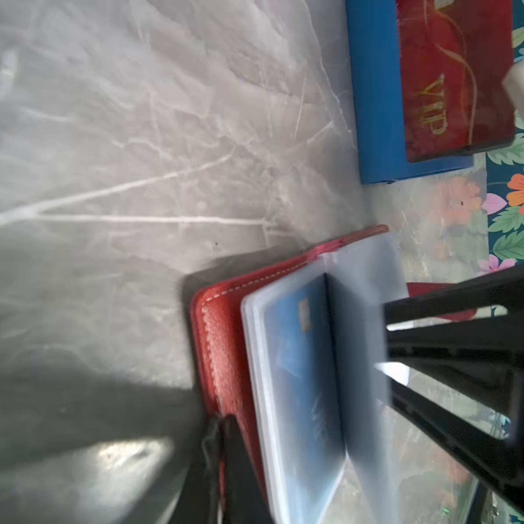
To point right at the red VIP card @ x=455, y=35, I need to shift 119 mm right and 118 mm up.
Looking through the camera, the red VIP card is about 151 mm away.
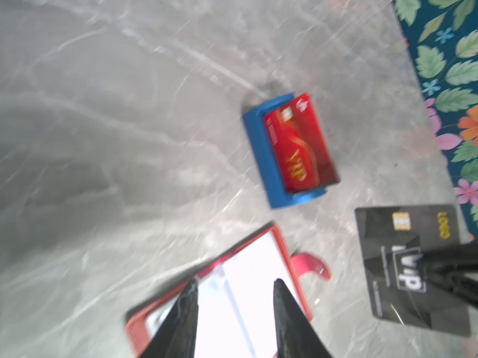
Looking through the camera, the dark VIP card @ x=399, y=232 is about 142 mm away.
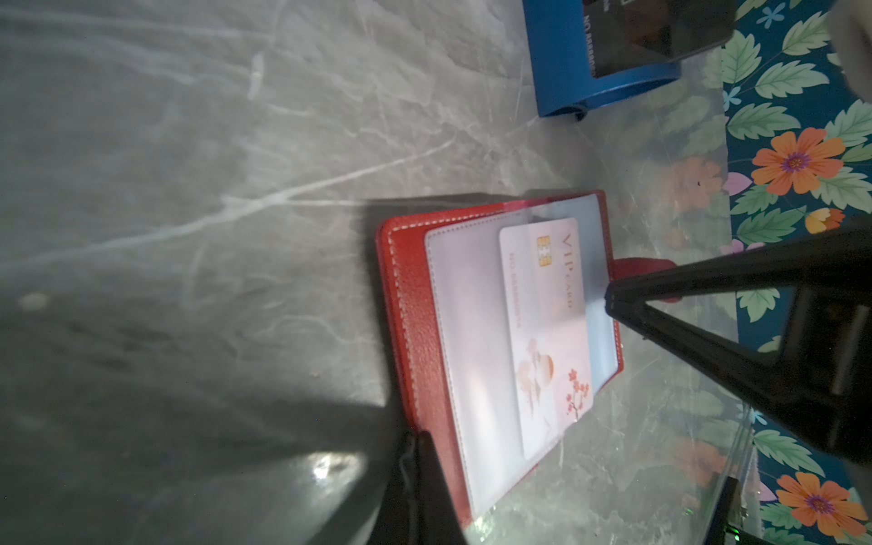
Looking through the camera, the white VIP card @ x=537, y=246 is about 126 mm away.
